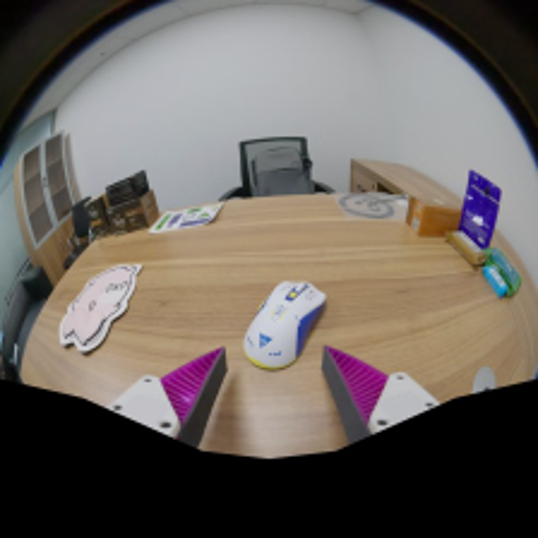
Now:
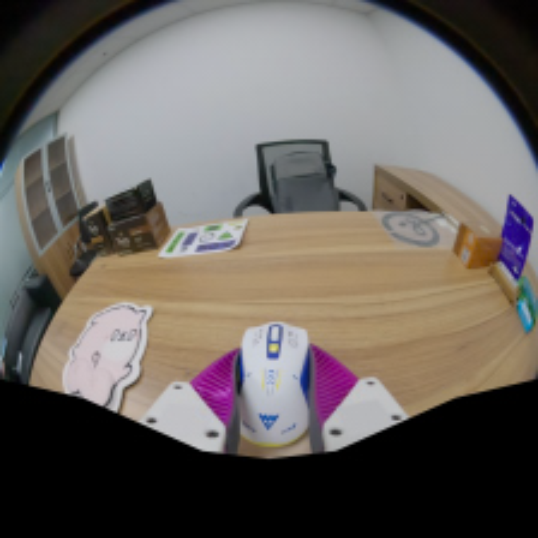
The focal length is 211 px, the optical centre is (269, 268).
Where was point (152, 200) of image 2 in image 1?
[145, 187]
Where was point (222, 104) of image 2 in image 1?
[210, 104]
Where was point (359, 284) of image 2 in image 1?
[304, 242]
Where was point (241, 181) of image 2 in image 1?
[226, 176]
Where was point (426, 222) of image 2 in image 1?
[384, 201]
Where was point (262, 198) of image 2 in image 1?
[244, 190]
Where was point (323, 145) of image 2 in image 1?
[301, 142]
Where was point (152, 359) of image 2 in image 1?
[138, 298]
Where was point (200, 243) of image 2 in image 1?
[183, 221]
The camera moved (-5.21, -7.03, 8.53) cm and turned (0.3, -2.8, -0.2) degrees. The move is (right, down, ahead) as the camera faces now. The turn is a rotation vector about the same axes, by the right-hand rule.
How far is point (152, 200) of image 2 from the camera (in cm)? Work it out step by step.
In image 1: (145, 187)
Lens distortion: too large to triangulate
Depth ≈ 45.3 cm
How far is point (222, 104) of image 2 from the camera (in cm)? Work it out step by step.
In image 1: (210, 104)
Lens distortion: too large to triangulate
Depth ≈ 117.4 cm
